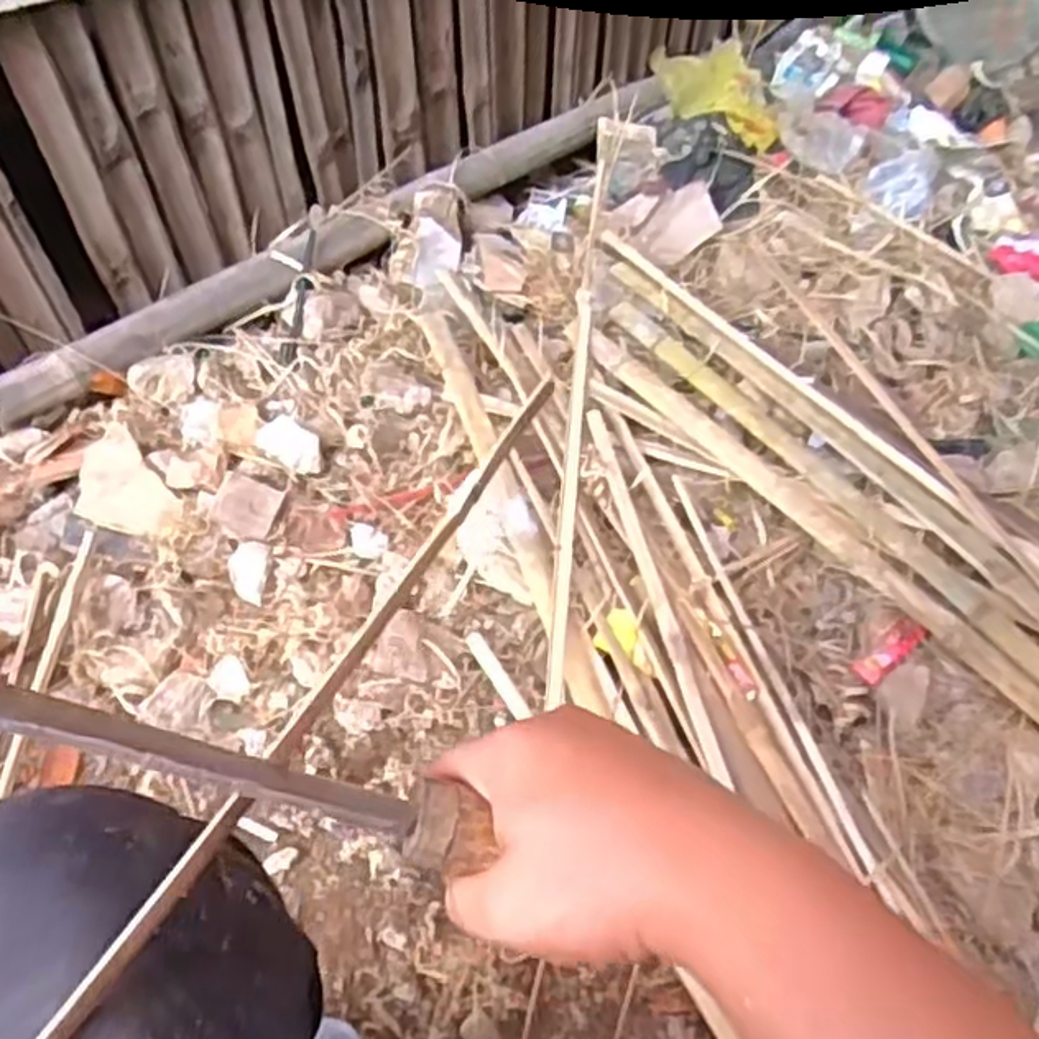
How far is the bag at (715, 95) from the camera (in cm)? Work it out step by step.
Edges: (714, 45), (766, 153)
Physical span ≈ 14.7 cm
Span in pixels = √((766 − 714)² + (153 − 45)²) = 120 px
Focal length ≈ 1010 px
Distance = focal length × physical span ÷ span in pixels = 1010 × 14.7 ÷ 120 = 123.7 cm
